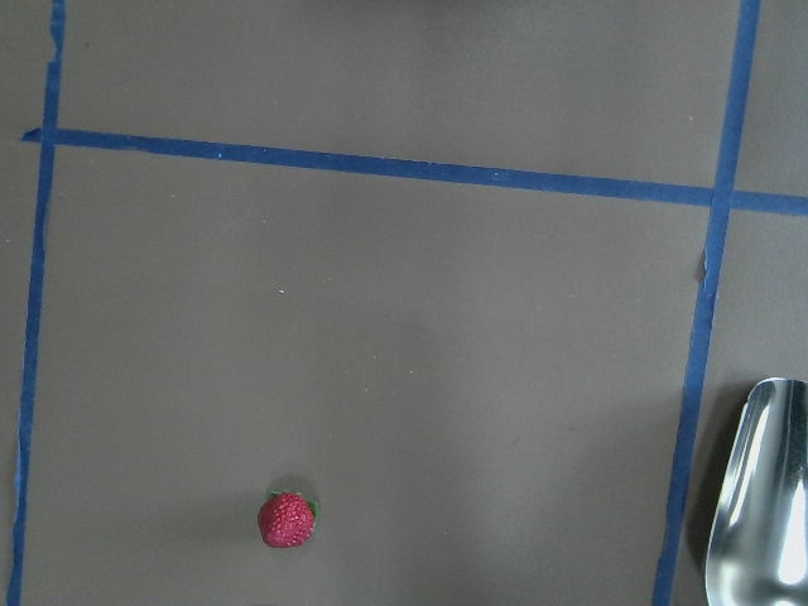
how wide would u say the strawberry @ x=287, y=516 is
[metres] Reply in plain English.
The breadth of the strawberry @ x=287, y=516 is about 0.032 m.

